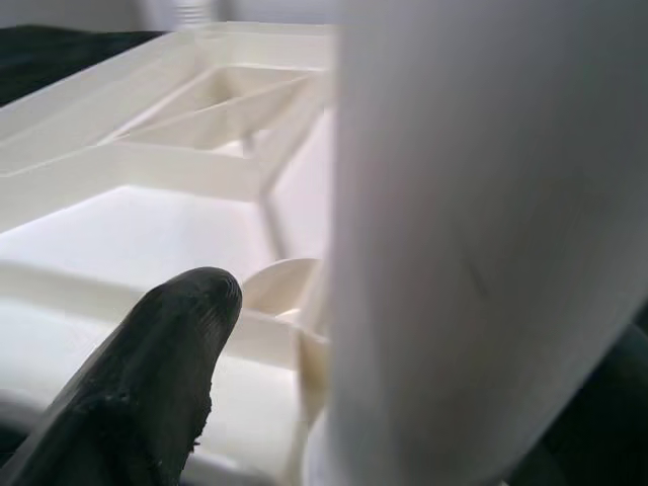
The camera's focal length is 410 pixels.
Input: Need depth of the spot at (204, 43) from the camera.
Output: Approx. 398 millimetres.
Input: Need depth of the spot at (523, 159) from the camera.
Output: Approx. 48 millimetres.
Input: Need depth of the spot at (192, 114) from the camera.
Output: Approx. 281 millimetres.
Input: Need depth of the spot at (134, 335) from the camera.
Output: Approx. 66 millimetres.
Input: Need depth of the spot at (203, 320) from the camera.
Output: Approx. 73 millimetres.
Input: Need depth of the spot at (190, 406) from the camera.
Output: Approx. 66 millimetres.
